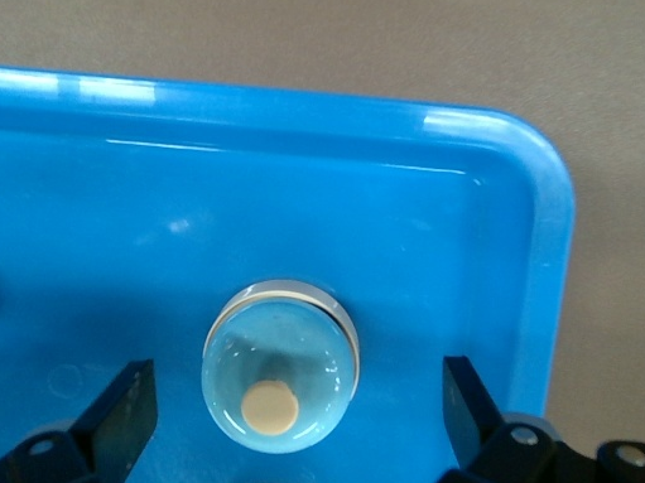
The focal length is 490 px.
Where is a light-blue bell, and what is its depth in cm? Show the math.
Pixel: (282, 376)
Edges: (280, 280), (280, 453)
Span in pixels = 453 − 280 = 173 px
Physical span ≈ 6.3 cm
Distance = focal length × physical span / span in pixels = 490 × 6.3 / 173 = 17.8 cm
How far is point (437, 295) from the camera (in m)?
0.20
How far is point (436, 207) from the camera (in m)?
0.20
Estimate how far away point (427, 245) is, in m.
0.20
